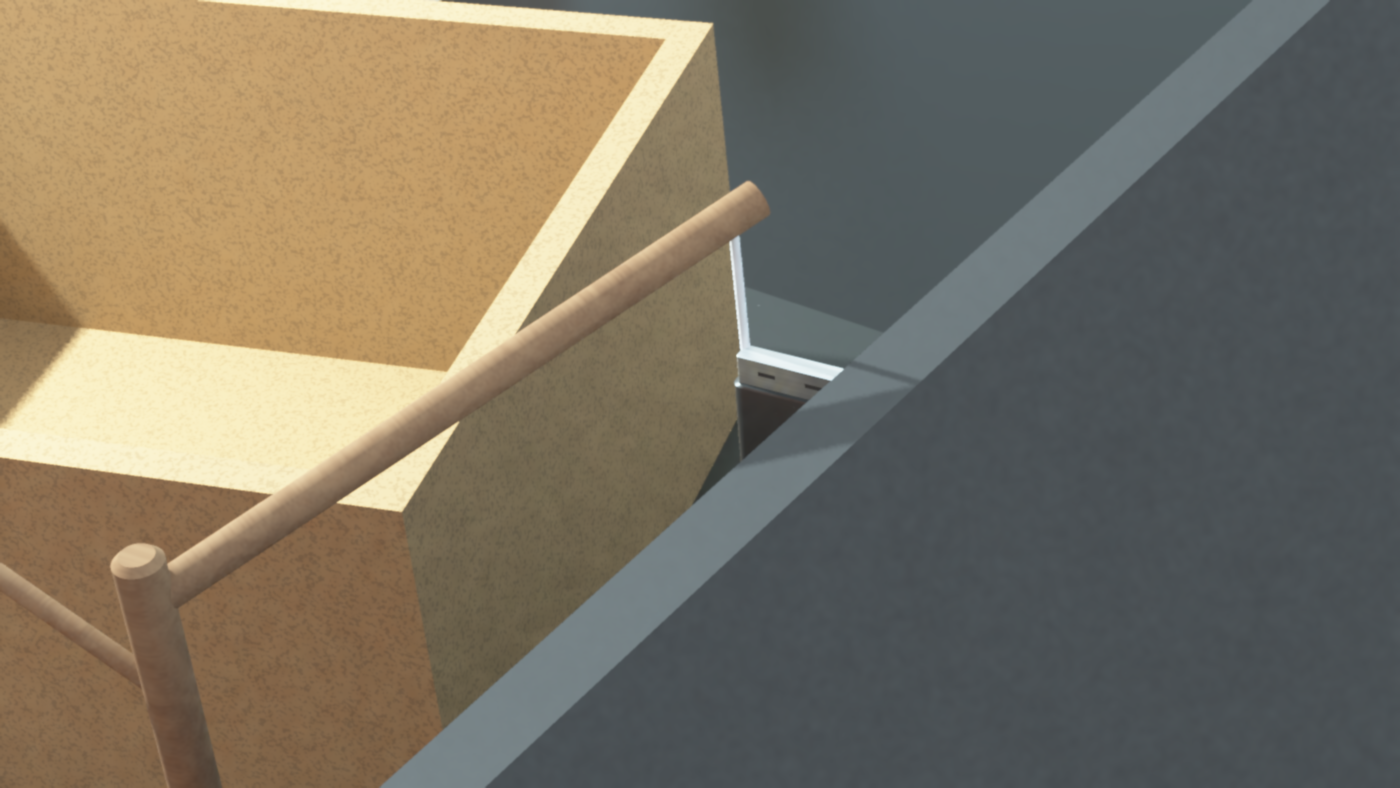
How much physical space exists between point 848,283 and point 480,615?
1585 millimetres

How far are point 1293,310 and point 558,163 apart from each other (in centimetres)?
34.0

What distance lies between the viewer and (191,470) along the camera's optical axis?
0.95m

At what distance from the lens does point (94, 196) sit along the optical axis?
1.28 meters

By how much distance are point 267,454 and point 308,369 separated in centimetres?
5.9

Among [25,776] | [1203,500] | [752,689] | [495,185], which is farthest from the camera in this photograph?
[495,185]

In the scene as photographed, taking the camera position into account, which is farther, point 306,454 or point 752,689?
point 306,454

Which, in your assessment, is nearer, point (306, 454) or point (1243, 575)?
point (1243, 575)

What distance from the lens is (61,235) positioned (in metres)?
1.30

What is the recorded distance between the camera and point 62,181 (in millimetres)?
1280

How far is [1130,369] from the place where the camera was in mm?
873

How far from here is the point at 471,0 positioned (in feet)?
9.91

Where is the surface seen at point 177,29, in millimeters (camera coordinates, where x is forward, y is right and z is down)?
(1213, -205, -143)

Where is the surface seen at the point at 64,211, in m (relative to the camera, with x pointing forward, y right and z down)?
(1.289, -0.265, -0.076)

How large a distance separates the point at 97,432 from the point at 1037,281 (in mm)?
564

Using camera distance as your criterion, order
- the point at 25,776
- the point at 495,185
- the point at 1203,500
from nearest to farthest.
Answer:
the point at 1203,500, the point at 25,776, the point at 495,185

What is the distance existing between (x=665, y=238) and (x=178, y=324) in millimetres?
576

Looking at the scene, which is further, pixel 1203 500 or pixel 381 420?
pixel 381 420

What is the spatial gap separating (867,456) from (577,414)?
0.31 metres

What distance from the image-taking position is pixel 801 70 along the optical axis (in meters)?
2.85

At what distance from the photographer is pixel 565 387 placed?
1.04m

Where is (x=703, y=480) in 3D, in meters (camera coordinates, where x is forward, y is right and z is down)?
(1.201, 0.001, 0.034)

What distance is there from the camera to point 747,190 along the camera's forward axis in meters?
0.78
